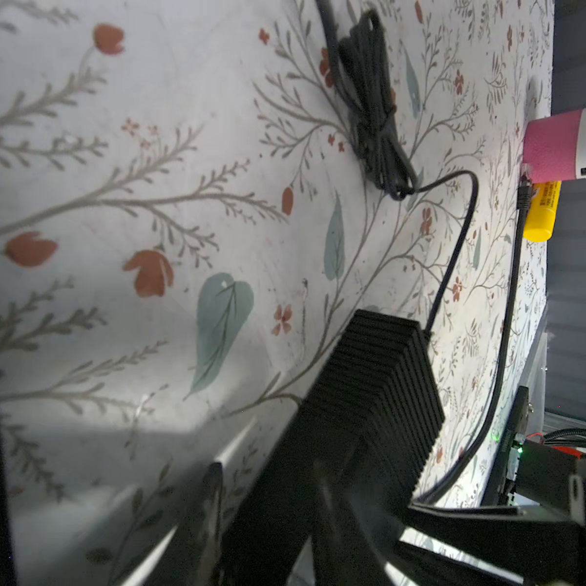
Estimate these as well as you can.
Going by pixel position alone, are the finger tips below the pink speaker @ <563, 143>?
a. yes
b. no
a.
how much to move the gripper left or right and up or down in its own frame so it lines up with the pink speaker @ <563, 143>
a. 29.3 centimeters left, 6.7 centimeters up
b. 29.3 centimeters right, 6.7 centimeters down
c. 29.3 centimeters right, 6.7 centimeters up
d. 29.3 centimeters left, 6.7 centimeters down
c.
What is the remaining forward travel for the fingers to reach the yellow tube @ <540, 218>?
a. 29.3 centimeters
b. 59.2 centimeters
a.
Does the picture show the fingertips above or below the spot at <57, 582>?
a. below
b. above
b.
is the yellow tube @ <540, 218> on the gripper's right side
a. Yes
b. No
a.
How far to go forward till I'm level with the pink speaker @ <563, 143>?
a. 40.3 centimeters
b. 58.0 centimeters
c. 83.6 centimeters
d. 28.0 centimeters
d.
